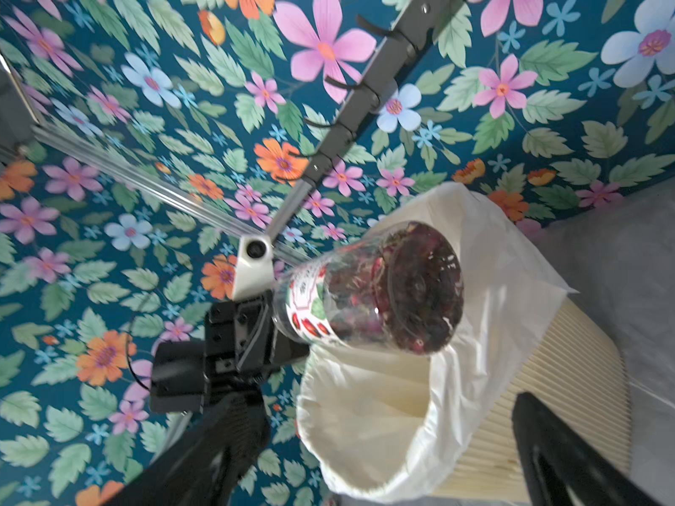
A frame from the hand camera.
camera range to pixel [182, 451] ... 8.2 centimeters.
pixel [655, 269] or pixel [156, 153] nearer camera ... Pixel [655, 269].
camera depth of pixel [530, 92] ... 33.1 centimeters.
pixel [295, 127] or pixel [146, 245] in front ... Pixel [295, 127].
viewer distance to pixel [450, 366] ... 16.8 centimeters.
